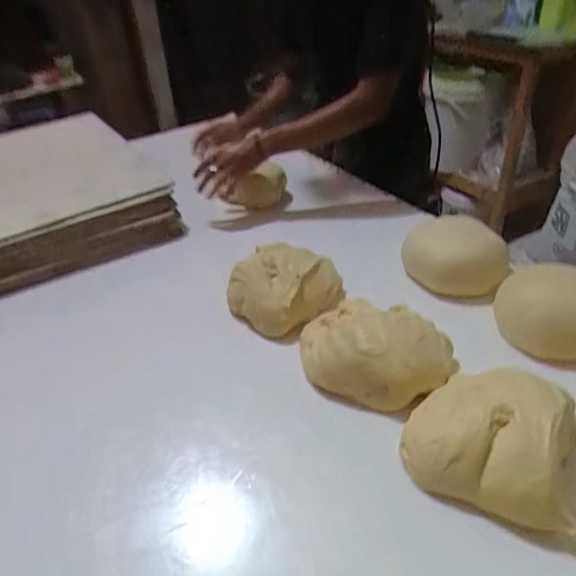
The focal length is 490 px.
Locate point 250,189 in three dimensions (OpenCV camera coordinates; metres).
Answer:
(-0.081, -0.214, 1.067)

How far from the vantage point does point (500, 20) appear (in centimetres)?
220.4

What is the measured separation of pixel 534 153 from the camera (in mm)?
2270

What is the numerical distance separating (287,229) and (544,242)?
1.341 metres

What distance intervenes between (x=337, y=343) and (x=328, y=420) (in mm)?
99

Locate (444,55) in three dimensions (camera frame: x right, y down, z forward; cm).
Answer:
(68.7, -102.3, 214.8)

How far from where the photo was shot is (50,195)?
0.999m

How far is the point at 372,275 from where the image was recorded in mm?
1176

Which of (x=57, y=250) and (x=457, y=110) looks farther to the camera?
(x=457, y=110)

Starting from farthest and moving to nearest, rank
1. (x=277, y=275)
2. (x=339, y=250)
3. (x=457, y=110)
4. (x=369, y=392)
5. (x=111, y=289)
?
(x=457, y=110) > (x=339, y=250) > (x=111, y=289) > (x=277, y=275) > (x=369, y=392)

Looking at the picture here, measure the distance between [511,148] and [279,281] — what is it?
1872 millimetres

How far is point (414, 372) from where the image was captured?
0.603 meters

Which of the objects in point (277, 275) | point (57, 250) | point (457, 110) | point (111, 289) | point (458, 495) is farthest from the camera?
point (457, 110)

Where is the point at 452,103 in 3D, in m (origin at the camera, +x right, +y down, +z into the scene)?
(0.697, -0.778, 2.064)

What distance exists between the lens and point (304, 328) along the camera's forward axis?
0.727 meters

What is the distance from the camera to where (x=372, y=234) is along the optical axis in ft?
3.671

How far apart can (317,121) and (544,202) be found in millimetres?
1660

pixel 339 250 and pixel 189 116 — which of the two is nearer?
pixel 339 250

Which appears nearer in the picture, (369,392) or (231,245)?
(369,392)

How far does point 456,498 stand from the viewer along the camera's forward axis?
507 millimetres

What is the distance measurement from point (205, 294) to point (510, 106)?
5.827 ft

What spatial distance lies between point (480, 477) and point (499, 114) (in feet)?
6.873

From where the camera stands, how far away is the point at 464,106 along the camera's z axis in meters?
2.152
